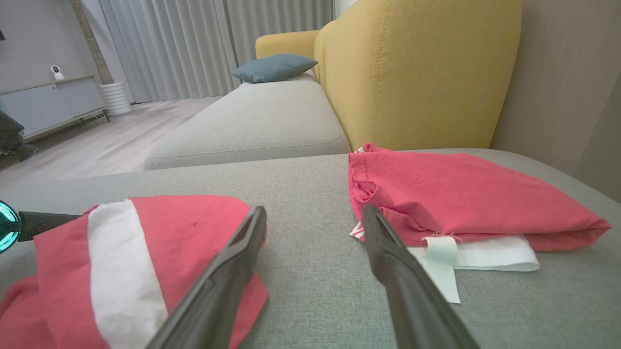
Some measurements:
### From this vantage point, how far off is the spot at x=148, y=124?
About 2346 millimetres

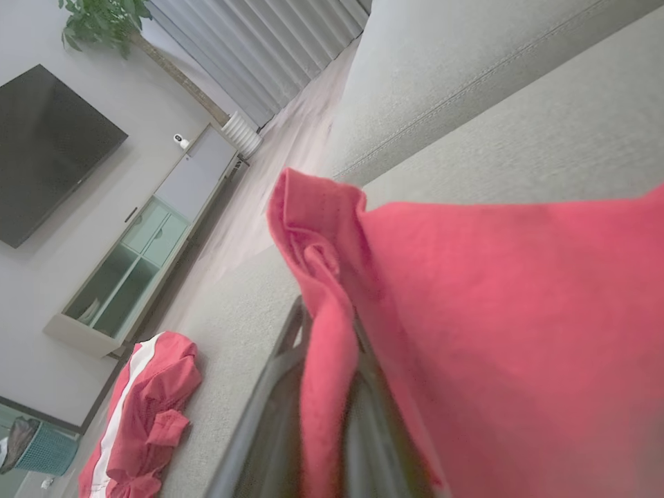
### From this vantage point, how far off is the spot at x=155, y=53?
About 3068 millimetres

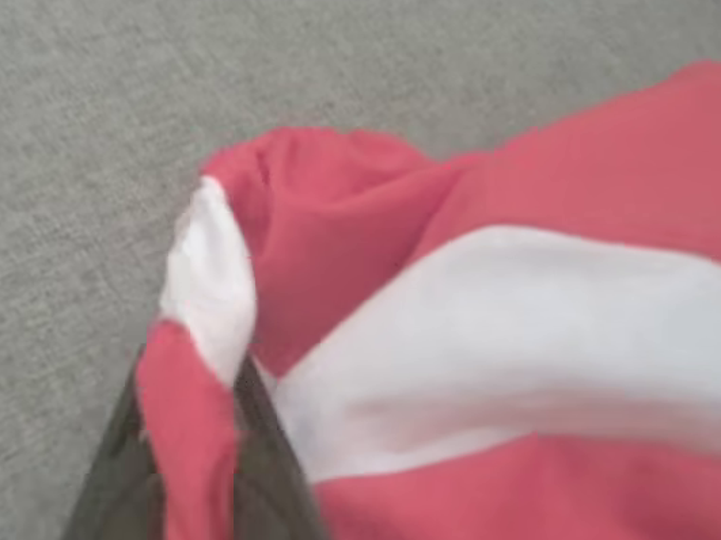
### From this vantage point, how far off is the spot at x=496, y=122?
About 172 millimetres

